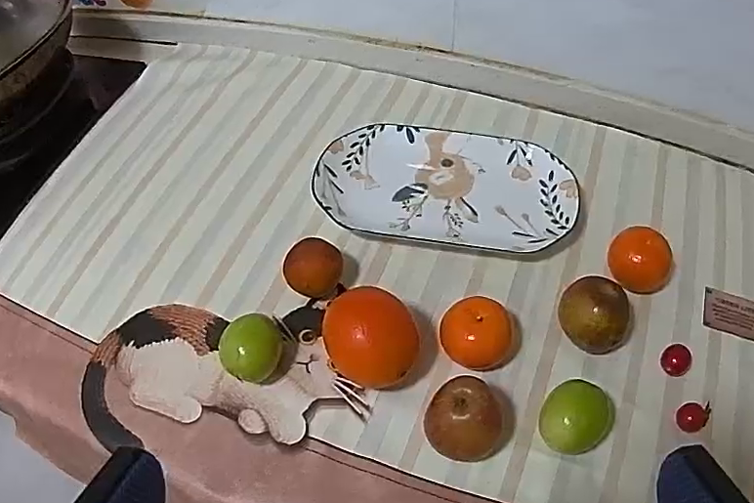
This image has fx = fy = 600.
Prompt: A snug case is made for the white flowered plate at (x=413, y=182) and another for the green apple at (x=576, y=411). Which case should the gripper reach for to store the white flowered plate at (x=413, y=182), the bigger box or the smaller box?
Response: the bigger box

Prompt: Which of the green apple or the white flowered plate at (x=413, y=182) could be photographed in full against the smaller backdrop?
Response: the green apple

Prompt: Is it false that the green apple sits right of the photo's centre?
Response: no

